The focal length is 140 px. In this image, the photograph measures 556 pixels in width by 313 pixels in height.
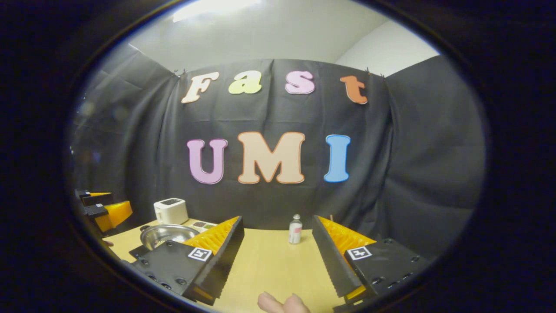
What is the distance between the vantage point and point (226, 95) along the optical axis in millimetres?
787

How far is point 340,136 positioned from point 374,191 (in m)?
0.483

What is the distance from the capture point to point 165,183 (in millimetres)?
757

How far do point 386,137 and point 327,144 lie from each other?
47.6cm

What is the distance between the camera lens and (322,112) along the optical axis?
0.777 metres

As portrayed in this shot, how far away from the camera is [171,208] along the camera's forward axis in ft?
1.887

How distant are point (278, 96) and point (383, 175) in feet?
2.953

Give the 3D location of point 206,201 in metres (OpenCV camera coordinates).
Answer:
(-0.466, 0.299, 0.777)

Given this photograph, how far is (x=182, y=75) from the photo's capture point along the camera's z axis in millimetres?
747

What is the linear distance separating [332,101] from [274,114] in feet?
1.280

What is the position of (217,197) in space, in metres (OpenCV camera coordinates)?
(-0.379, 0.261, 0.779)

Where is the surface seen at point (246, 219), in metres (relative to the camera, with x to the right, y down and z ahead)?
(-0.204, 0.416, 0.778)

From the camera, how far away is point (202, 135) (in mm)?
775

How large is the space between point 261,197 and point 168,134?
2.761 ft

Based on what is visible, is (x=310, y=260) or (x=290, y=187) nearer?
(x=310, y=260)

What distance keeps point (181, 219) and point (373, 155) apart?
4.288ft

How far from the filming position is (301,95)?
785 millimetres

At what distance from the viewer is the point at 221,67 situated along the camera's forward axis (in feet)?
2.607

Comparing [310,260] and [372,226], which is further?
[372,226]

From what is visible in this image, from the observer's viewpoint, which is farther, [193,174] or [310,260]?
[193,174]

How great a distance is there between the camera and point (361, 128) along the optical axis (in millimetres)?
770
